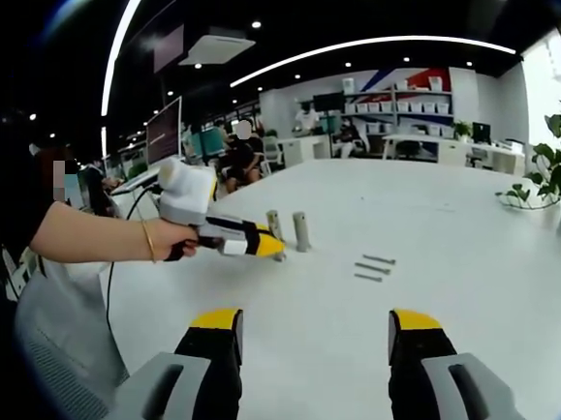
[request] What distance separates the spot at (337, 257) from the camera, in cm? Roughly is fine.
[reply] 30 cm.
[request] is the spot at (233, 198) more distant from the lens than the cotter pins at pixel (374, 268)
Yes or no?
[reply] Yes.
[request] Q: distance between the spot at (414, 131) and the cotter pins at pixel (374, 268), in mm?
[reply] 5251 mm.
